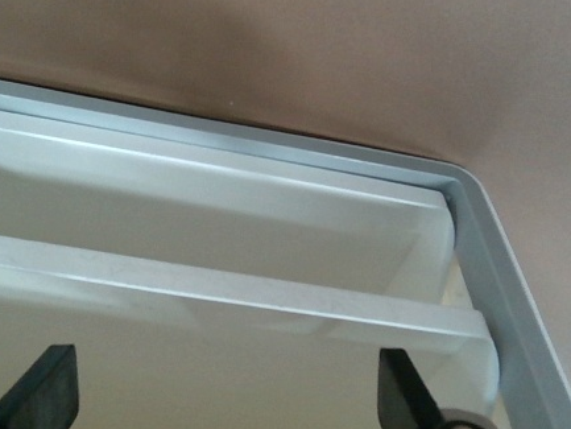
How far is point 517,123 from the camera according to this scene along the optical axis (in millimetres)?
237

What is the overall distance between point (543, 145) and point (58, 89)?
0.229 m

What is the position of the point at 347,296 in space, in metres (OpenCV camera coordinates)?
(0.022, 0.029, 0.188)

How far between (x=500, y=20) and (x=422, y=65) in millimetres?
34

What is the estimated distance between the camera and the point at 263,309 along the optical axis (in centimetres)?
17.8

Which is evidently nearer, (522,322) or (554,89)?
(522,322)

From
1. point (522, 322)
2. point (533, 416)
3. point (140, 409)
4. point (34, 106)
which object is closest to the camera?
point (533, 416)

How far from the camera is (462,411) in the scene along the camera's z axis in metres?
0.192

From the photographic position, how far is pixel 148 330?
19.0cm

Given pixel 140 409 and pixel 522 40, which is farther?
pixel 140 409

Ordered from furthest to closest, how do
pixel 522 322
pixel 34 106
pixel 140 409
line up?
pixel 140 409 → pixel 34 106 → pixel 522 322

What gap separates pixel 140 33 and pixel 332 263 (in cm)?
14.8

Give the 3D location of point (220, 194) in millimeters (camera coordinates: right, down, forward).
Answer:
(-30, -9, 237)

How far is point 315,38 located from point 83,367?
0.166 metres

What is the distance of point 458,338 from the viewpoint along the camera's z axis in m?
0.191

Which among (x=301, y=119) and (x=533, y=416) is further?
(x=301, y=119)

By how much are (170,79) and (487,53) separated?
5.33 inches

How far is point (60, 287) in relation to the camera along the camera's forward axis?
0.173 meters

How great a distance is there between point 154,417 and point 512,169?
0.212m

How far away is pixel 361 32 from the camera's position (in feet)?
0.672

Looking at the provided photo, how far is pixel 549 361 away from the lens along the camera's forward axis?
0.588ft

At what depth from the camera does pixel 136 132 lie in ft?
0.733

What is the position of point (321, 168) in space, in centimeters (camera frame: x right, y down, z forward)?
(1.6, -2.2, 23.9)
